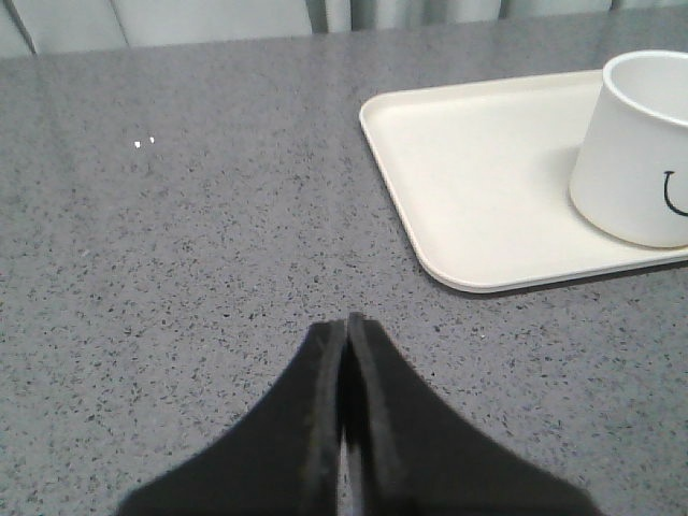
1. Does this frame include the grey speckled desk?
yes
